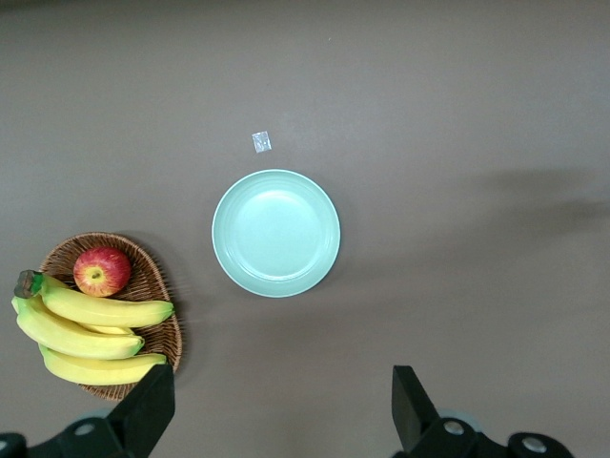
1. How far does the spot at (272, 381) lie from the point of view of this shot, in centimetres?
I'd say 61.9 centimetres.
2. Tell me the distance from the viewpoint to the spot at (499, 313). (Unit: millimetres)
Depth: 599 millimetres.
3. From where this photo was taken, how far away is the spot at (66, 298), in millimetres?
It's roughly 524 millimetres from the lens.
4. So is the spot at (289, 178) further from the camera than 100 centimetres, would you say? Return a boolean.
false
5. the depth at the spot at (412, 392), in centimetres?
12.6 centimetres or so.
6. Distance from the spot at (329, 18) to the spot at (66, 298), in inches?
That's roughly 22.1 inches.
